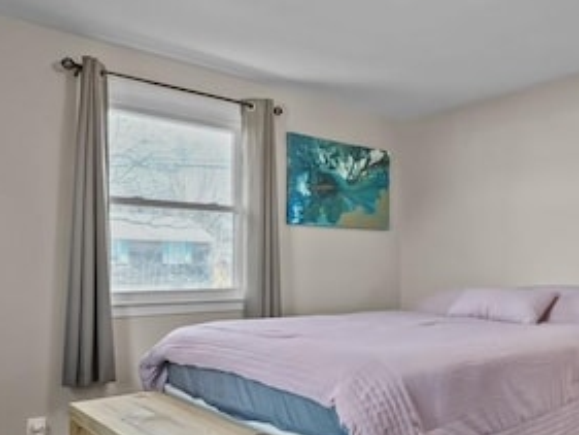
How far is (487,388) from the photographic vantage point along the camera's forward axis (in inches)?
71.9

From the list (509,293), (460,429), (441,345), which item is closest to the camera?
(460,429)

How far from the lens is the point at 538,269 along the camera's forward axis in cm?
347

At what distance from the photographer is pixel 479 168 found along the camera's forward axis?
395 centimetres

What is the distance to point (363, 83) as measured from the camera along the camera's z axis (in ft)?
12.3

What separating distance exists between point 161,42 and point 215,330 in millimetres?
1590

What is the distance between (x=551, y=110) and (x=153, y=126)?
2.31 m

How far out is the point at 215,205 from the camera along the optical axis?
12.2 feet

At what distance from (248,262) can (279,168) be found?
2.15 ft

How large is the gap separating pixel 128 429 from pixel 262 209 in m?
1.89

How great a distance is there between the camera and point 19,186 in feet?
10.2

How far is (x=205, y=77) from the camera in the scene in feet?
12.1

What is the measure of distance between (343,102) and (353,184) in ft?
1.85

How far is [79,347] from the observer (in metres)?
3.08

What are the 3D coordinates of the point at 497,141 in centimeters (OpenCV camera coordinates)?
(138, -50, 383)

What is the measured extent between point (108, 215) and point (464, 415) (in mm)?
2122

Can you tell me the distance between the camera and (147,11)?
2946 millimetres

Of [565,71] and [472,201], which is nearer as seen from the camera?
[565,71]

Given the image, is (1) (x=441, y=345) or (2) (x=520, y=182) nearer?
(1) (x=441, y=345)

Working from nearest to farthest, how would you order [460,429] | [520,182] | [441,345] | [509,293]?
[460,429] → [441,345] → [509,293] → [520,182]

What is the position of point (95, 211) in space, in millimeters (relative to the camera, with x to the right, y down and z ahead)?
(-908, -13, 3172)

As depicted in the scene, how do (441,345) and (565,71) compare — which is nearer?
(441,345)

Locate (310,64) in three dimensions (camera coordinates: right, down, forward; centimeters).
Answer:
(14, -84, 350)
